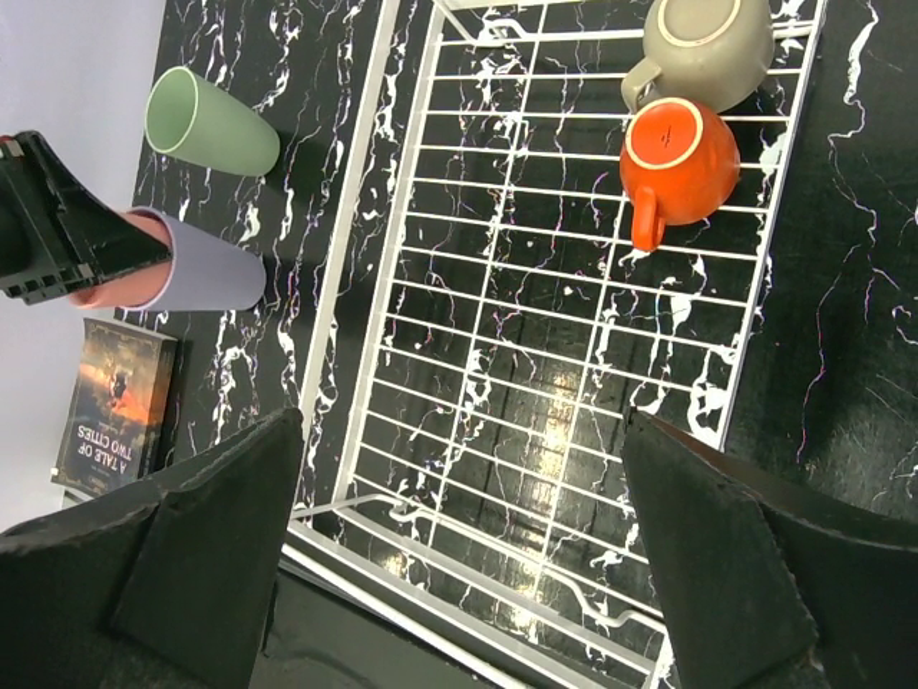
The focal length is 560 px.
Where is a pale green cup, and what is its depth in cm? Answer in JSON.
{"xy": [198, 125], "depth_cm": 48.4}
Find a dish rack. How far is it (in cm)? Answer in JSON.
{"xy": [521, 326], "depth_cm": 42.8}
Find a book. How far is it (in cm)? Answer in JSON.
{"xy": [112, 429], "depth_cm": 65.7}
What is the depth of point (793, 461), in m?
0.333
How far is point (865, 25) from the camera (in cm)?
33.0
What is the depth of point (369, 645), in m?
0.477
